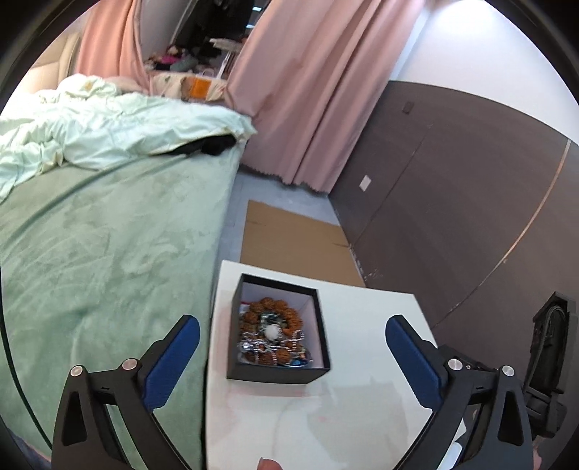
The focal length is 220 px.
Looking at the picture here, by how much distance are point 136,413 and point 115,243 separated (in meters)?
0.332

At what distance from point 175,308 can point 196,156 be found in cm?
52.5

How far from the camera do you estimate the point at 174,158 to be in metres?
0.520

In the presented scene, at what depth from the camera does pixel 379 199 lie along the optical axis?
122.2cm

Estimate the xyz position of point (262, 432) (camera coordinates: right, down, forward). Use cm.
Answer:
(-3.1, 19.4, 17.9)

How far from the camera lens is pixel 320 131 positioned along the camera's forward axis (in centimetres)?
140.6

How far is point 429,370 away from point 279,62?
5.244 feet

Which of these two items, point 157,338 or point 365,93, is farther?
point 365,93

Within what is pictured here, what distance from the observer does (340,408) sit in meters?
0.231

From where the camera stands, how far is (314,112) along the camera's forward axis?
1.298 m

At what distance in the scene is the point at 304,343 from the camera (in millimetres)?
281

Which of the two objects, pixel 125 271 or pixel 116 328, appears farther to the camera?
pixel 125 271

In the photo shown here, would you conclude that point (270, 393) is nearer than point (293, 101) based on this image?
Yes

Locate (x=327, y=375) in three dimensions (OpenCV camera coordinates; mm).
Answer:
(49, 166, 265)

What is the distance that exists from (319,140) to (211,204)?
1.276m

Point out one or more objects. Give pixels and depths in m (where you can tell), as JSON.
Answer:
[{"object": "green bed", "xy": [101, 253], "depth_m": 0.245}, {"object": "white worktop", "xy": [362, 398], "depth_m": 0.251}, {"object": "brown beaded bracelet", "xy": [270, 315]}, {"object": "silver chain", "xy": [268, 344]}]

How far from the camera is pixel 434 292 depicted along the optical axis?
0.747m

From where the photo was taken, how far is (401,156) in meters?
1.080
